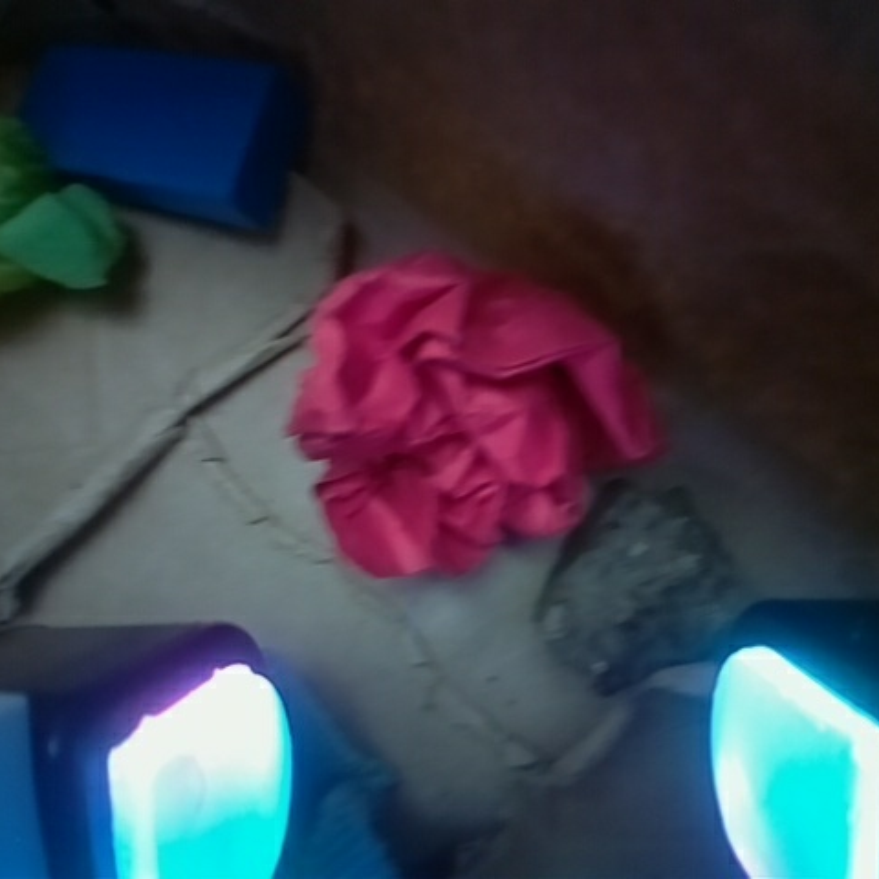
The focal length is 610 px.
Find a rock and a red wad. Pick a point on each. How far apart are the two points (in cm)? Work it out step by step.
Rock: pixel (638, 585), depth ≈ 10.4 cm
Red wad: pixel (464, 412), depth ≈ 8.8 cm
Gap across the image ≈ 4.1 cm
Depth gap = 10.4 − 8.8 = 1.6 cm
Straight-line distance = √(gap across the image² + depth gap²) = √(4.1² + 1.6²) = 4.4 cm
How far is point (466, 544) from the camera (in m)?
0.104
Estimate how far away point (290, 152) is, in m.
0.128
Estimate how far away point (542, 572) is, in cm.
12.9
